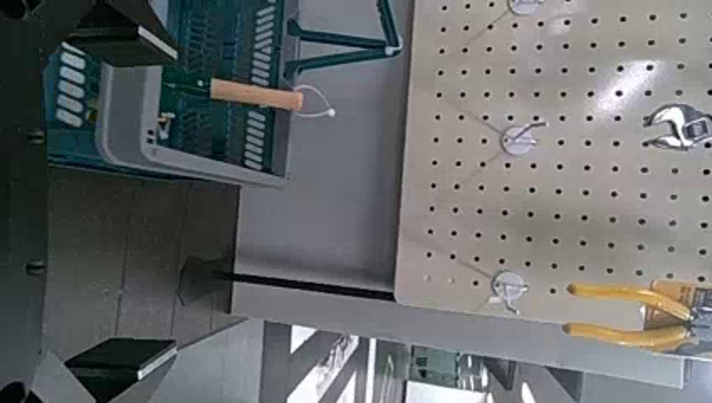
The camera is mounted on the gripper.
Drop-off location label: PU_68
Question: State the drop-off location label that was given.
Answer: The drop-off location label is PU_68.

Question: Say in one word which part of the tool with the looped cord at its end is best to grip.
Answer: Handle

Question: Along the viewing direction, how far away is the wrench @ (677, 125)? Reply in plain English.
Answer: Somewhere near 0.320 metres.

Question: Which has the larger distance to the camera, the pegboard @ (554, 151) or the spot at pixel (214, 170)? Reply in plain English.
Answer: The pegboard @ (554, 151) is more distant.

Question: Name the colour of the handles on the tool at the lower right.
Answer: Yellow-orange

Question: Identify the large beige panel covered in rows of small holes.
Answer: It is a pegboard.

